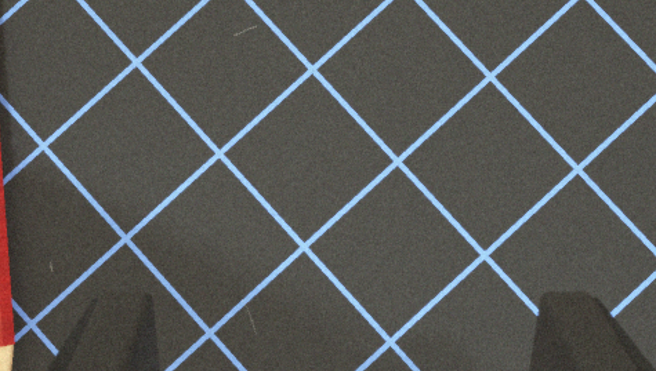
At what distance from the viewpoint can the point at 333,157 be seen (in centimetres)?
22.4

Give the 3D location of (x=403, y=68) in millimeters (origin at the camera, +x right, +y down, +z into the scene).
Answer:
(23, -35, 225)

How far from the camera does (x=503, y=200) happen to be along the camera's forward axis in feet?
0.730

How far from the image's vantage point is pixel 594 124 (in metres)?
0.223

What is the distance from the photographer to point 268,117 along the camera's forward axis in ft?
0.739

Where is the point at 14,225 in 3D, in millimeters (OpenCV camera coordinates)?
(-94, 12, 225)

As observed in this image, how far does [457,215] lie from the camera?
0.222 metres

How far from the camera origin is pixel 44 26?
0.228 m

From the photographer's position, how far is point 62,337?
0.222 m

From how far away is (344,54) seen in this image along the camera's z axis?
0.741 ft

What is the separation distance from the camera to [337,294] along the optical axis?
22.2 centimetres

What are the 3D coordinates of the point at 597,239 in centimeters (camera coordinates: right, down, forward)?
(8.0, 1.6, 22.1)
